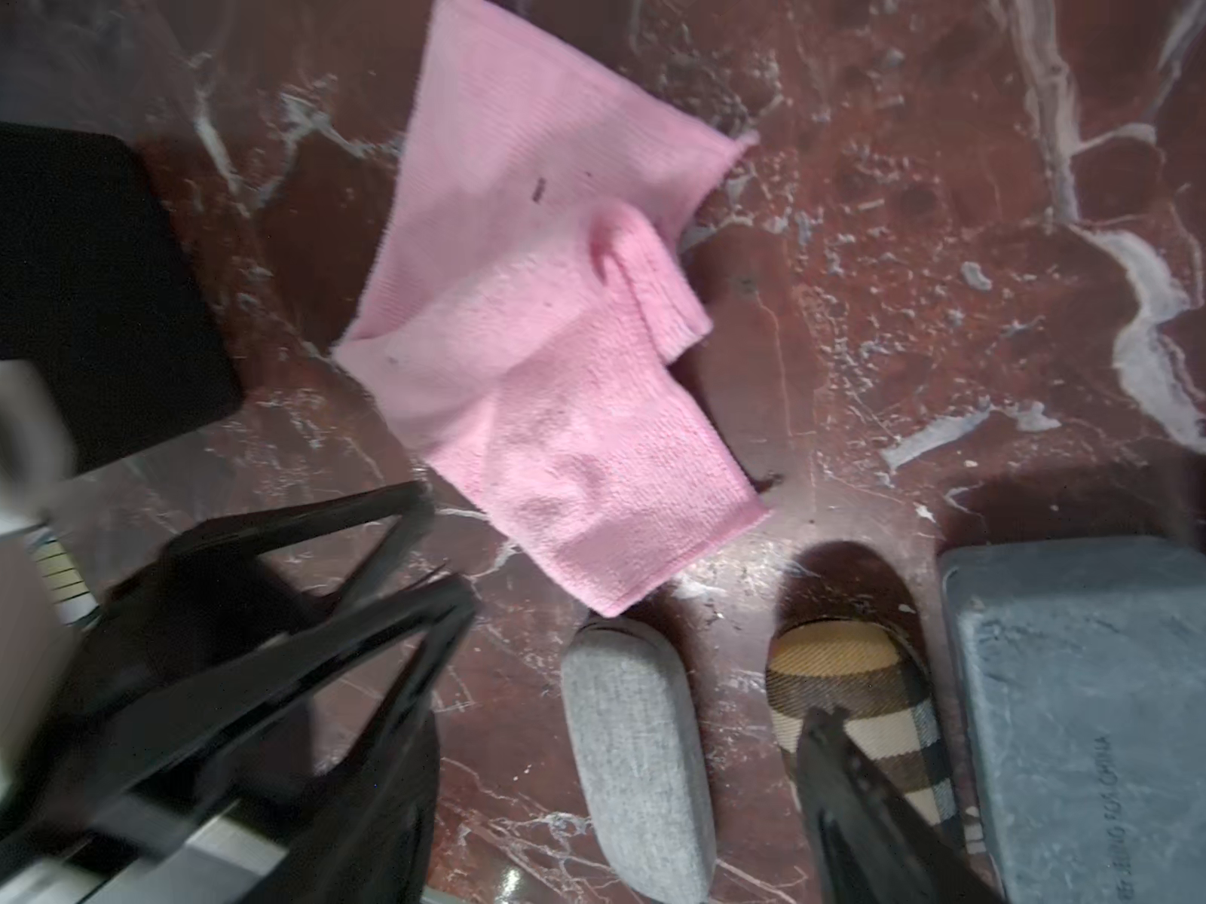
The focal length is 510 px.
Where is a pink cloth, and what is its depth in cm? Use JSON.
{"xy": [529, 315], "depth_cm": 18.4}
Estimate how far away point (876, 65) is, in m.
0.144
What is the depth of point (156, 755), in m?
0.119
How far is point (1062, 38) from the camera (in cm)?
12.8
